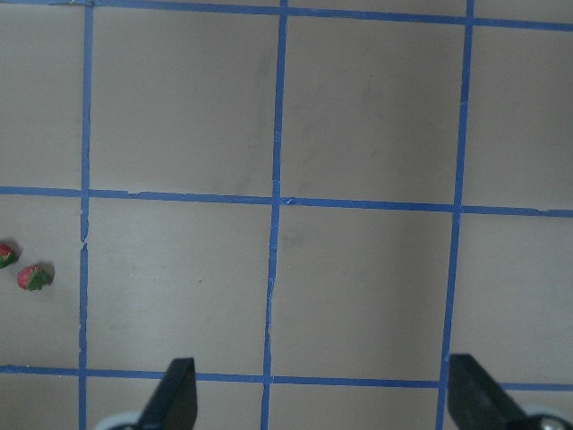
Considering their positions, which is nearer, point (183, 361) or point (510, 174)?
point (183, 361)

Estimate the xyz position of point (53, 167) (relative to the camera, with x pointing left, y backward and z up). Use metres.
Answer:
(0.298, -0.527, 0.062)

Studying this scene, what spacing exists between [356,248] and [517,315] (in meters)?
0.235

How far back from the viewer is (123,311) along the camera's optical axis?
1.778ft

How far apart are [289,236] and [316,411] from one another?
0.238m

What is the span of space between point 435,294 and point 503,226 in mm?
126

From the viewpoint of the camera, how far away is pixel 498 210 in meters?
0.543

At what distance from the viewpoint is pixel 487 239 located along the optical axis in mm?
546

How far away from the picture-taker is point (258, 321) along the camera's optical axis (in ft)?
1.795

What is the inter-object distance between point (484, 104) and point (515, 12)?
12.1 centimetres

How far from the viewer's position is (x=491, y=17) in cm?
52.6

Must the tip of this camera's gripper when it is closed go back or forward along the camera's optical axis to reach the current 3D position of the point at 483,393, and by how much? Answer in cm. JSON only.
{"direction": "back", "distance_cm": 4.2}

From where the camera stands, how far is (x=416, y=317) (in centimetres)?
55.1

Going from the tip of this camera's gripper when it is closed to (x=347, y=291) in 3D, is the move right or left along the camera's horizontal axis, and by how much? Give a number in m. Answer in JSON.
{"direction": "right", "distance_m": 0.067}

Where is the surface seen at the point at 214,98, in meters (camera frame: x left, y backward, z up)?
(0.093, -0.526, 0.150)

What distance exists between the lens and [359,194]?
1.768ft

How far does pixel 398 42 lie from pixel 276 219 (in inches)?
10.73

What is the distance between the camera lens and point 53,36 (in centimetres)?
51.6

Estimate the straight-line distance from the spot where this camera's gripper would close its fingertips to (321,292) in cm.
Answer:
39.0

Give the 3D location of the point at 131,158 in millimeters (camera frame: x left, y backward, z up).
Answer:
(199, -529, 74)

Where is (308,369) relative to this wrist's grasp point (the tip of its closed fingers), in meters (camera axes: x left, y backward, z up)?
(-0.015, -0.392, -0.146)

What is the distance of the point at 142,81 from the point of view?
0.523 metres

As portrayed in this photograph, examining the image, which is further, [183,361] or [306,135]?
[306,135]

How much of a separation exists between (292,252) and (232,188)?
11.3cm
